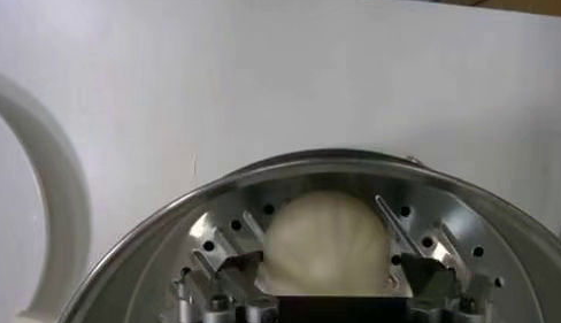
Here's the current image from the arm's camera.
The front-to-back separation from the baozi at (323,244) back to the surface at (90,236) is 18.9 centimeters.
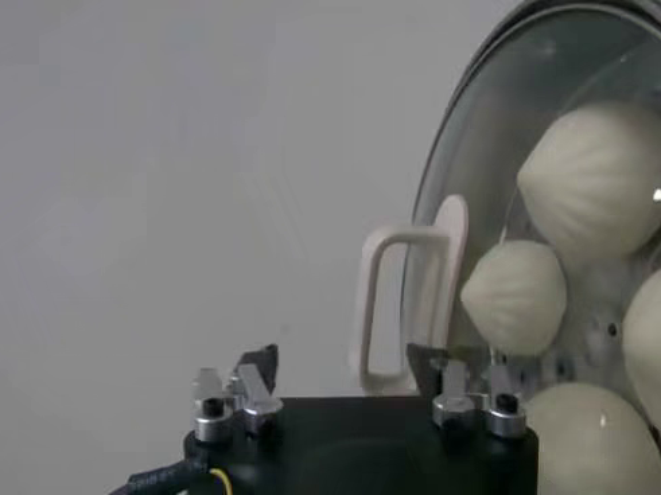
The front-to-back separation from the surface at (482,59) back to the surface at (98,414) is 28.1 centimeters.
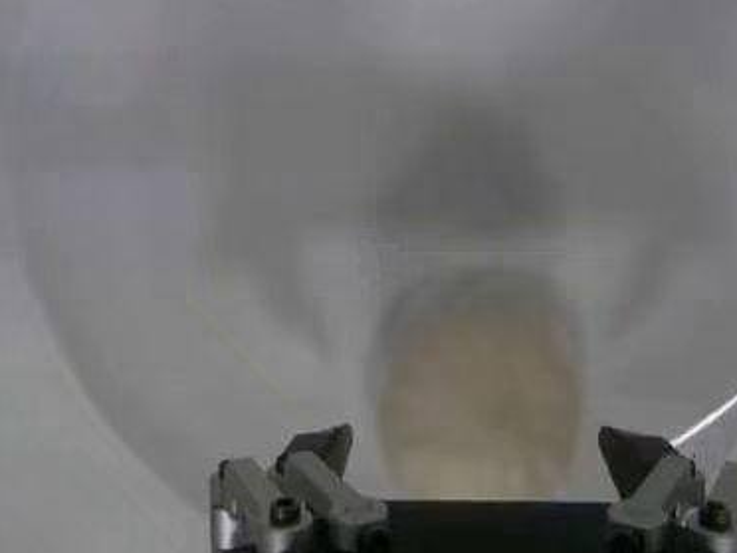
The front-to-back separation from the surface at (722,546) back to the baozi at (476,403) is 13.2 centimeters.
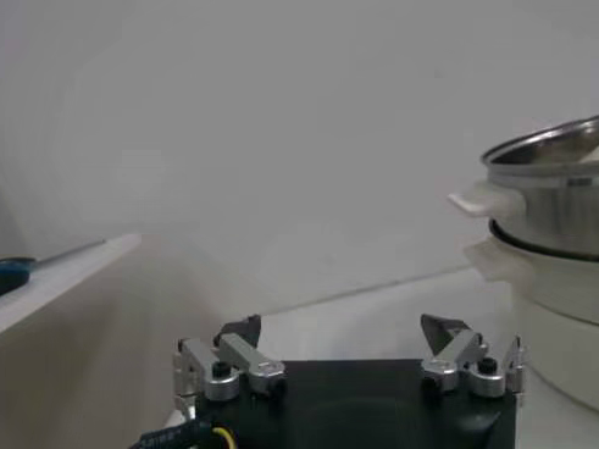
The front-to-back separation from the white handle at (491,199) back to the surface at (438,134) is 30.6 centimeters.
